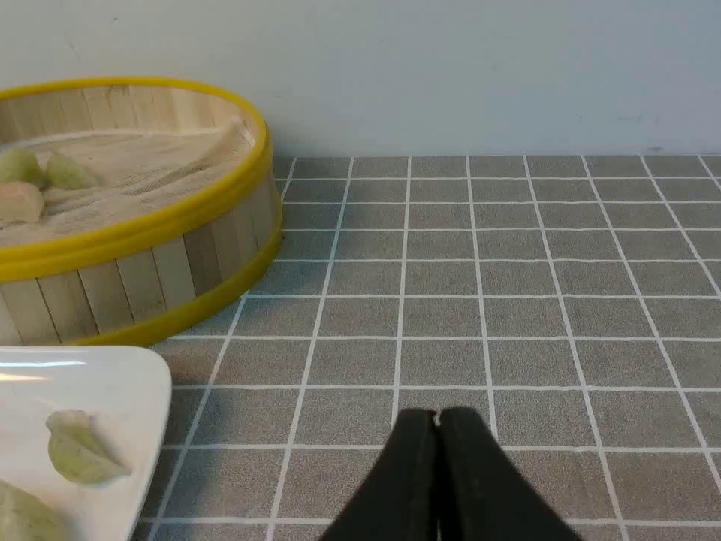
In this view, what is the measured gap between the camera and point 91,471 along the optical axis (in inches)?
11.48

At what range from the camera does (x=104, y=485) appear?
28.7 centimetres

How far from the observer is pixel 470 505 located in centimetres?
8.2

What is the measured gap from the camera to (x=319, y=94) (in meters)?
0.557

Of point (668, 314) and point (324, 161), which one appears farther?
point (324, 161)

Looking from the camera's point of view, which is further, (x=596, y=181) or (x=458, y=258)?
(x=596, y=181)

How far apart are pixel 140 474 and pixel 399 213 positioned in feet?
0.888

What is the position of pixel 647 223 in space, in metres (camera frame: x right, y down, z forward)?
(0.200, -0.033, 0.464)

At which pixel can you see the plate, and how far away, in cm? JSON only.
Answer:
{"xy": [139, 391], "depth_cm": 32.0}

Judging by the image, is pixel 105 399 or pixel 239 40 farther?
pixel 239 40

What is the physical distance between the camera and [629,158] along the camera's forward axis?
0.553 meters

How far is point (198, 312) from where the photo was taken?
39.4cm

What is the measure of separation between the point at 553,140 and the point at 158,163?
0.316 m

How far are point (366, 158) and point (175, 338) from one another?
25.3 cm

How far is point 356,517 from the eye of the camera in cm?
8.1

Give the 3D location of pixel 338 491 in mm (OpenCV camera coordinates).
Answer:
(-9, 95, 292)

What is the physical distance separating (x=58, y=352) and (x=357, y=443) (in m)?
0.152

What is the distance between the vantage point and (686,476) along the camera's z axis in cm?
28.5
